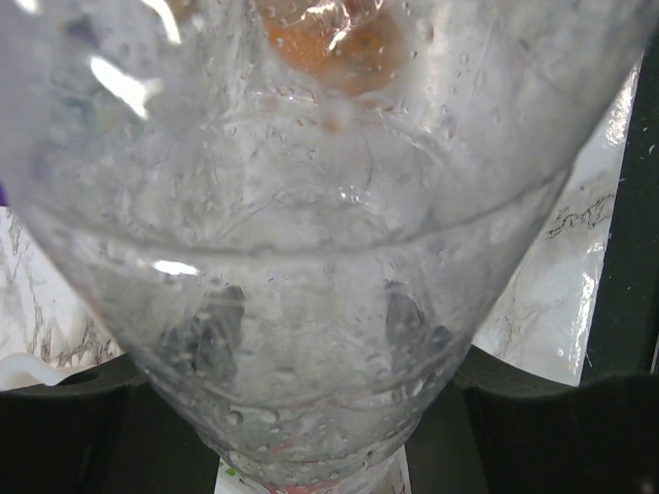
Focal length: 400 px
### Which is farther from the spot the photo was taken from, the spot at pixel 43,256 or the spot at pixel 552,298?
Probably the spot at pixel 43,256.

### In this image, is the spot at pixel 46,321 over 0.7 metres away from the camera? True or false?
false

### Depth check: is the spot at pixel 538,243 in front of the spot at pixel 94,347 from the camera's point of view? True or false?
true

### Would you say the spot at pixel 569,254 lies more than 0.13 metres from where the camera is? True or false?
true

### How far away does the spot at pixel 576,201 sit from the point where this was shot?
It's 0.237 metres away.

